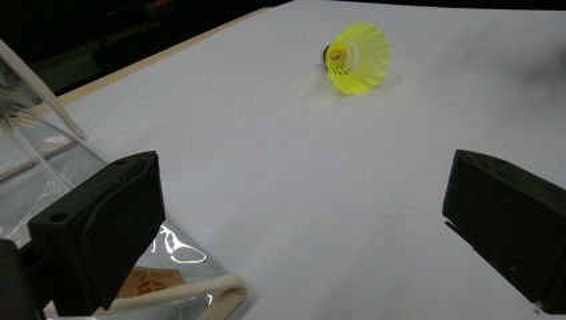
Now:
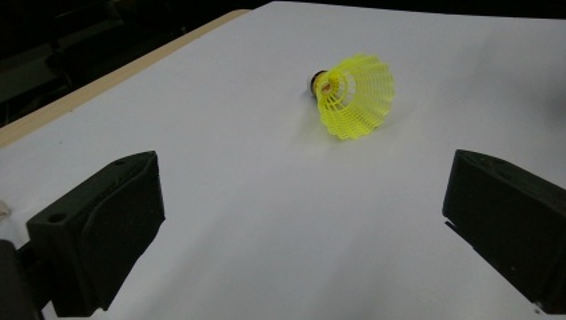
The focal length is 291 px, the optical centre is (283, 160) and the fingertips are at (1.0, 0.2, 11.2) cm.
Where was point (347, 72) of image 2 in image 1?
[353, 43]
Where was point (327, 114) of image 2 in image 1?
[335, 77]
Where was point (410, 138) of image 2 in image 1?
[403, 94]
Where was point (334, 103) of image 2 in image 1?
[342, 70]
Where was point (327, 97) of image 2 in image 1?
[336, 65]
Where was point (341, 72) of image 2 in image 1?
[348, 43]
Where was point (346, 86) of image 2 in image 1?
[352, 55]
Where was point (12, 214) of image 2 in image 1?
[86, 139]
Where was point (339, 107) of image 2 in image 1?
[346, 72]
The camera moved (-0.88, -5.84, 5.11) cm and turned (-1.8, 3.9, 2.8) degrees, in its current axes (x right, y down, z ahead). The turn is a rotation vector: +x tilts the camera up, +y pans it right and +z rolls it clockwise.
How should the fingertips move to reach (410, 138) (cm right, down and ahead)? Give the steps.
In image 1: (403, 94)
Lens distortion: small
With the camera's turn undone = (403, 94) rotated by (1.8, -3.9, -2.8) degrees = (378, 81)
Shift in y = 81 - 138 = -57 px
Pixels from centre = 81 - 160 = -79 px
Depth = (focal length * move down - pixels from centre * move ahead) / shift = (291 * (-5.84) - (-79) * 5.11) / (-57) = (-1699.44 - (-403.69)) / (-57) = -1295.75 / (-57) = 22.7 cm
Right of the camera = (x - centre x) * depth / focal length = (410 - 283) * 22.7 / 291 = 9.9 cm
Down from the camera = (y - centre y) * depth / focal length = (138 - 160) * 22.7 / 291 = -1.7 cm
From the fingertips = (right, down, depth) - fingertips = (9.9, -1.7, 22.7) - (1.0, 0.2, 11.2) = (8.9, -1.9, 11.5) cm
Is that point where the fingertips would close? no
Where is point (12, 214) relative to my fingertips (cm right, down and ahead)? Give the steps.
In image 1: (86, 139)
Lens distortion: small
With the camera's turn undone = (86, 139) rotated by (1.8, -3.9, -2.8) degrees = (54, 139)
Shift in y = 139 - 214 = -75 px
Pixels from centre = 139 - 160 = -21 px
Depth = (focal length * move down - pixels from centre * move ahead) / shift = (291 * (-5.84) - (-21) * 5.11) / (-75) = (-1699.44 - (-107.31)) / (-75) = -1592.13 / (-75) = 21.2 cm
Right of the camera: about -19.9 cm
Down from the camera: about 4.0 cm
From the fingertips = (right, down, depth) - fingertips = (-19.9, 4.0, 21.2) - (1.0, 0.2, 11.2) = (-20.9, 3.8, 10.0) cm
Is that point where the fingertips would close? no
